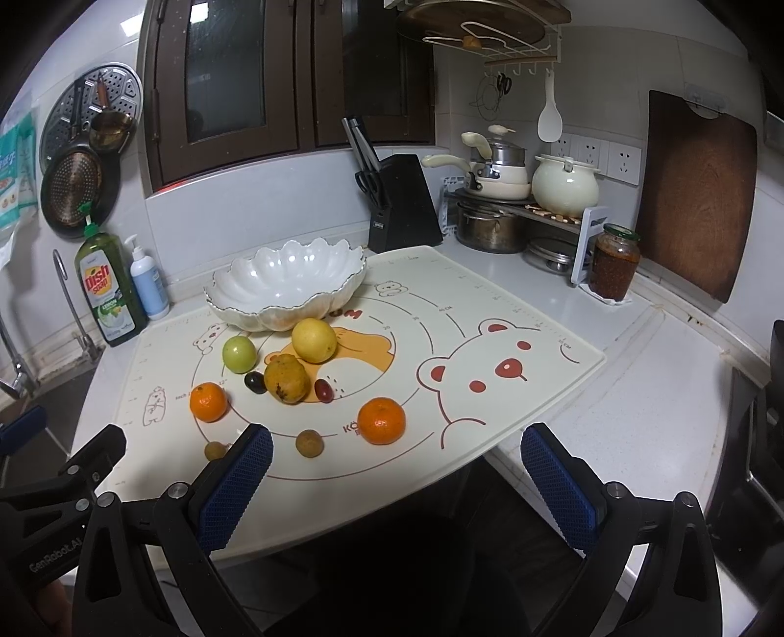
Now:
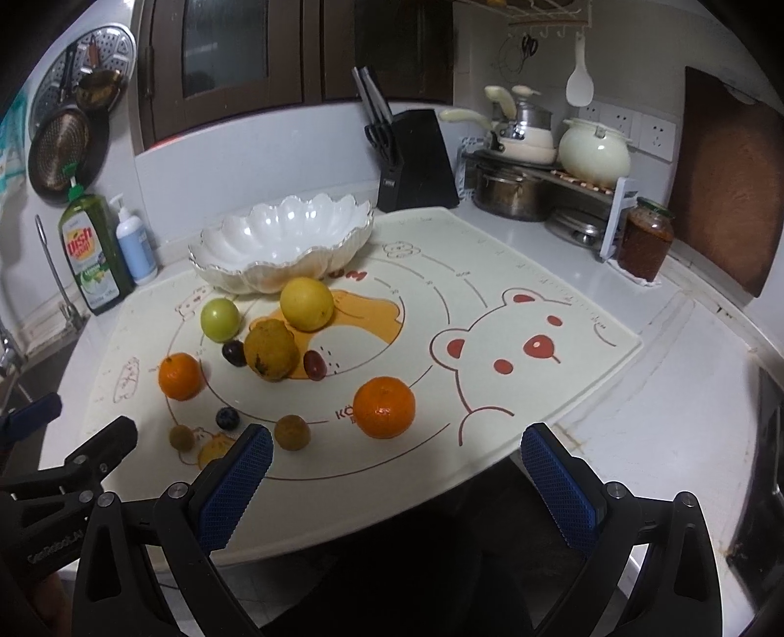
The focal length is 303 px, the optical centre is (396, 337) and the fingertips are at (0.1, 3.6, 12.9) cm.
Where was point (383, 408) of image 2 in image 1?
[381, 420]
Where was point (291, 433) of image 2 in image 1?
[310, 443]
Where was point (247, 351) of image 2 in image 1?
[268, 381]
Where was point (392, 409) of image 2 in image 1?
[388, 421]
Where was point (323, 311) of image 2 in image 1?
[328, 346]
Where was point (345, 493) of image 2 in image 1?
[352, 488]
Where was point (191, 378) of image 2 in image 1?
[220, 403]
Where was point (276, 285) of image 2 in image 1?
[286, 325]
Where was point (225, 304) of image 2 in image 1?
[244, 341]
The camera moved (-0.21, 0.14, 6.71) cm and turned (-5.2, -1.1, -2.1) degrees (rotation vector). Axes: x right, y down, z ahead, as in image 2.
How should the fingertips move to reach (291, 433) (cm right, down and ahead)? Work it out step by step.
In image 1: (310, 443)
Lens distortion: small
Corrected for the turn = (310, 443) rotated by (5.2, 1.1, 2.1) degrees = (315, 410)
Shift in x = 315 − 291 = 24 px
Pixels from centre = 315 − 396 = -81 px
Depth = (focal length × move right − pixels from centre × move ahead) / shift = (303 × (-0.21) − (-81) × 6.71) / 24 = (-63.63 − (-543.51)) / 24 = 479.88 / 24 = 20.0 cm
Right of the camera ≈ -7.5 cm
Down from the camera ≈ 6.9 cm
Offset = (right, down, depth) − fingertips = (-7.5, 6.9, 20.0) − (0.1, 3.6, 12.9) = (-7.6, 3.3, 7.1) cm
Would the fingertips close on that exact spot? no
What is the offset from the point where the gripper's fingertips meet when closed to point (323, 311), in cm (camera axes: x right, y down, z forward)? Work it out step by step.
In image 1: (328, 346)
Lens distortion: too large to triangulate
Depth by eye ≈ 29.3 cm
Right of the camera ≈ -7.2 cm
Down from the camera ≈ -2.6 cm
Offset = (right, down, depth) − fingertips = (-7.2, -2.6, 29.3) − (0.1, 3.6, 12.9) = (-7.3, -6.2, 16.4) cm
Would the fingertips close on that exact spot? no
